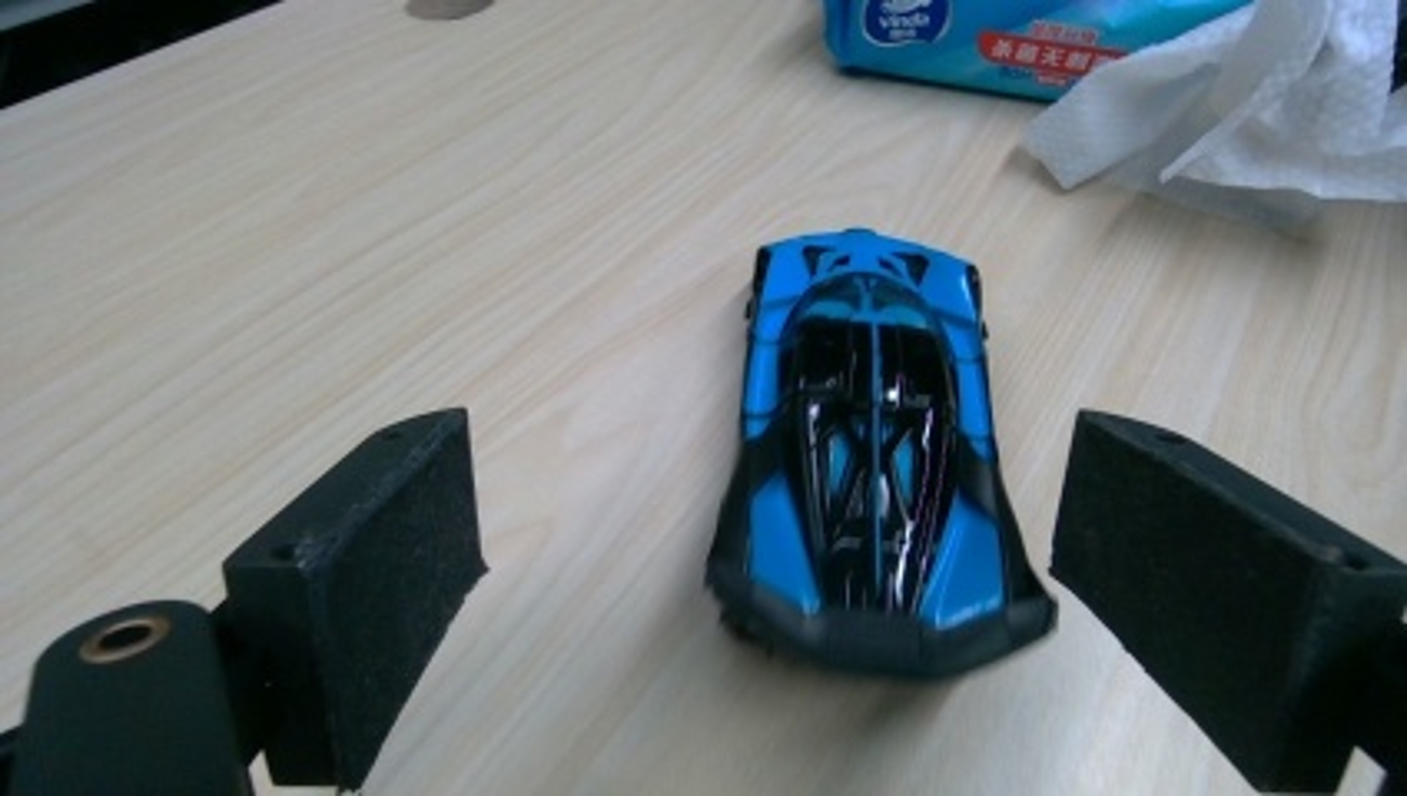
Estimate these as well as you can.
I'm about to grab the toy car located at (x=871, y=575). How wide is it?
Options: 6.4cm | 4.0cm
6.4cm
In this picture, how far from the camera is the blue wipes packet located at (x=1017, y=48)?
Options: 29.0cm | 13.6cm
29.0cm
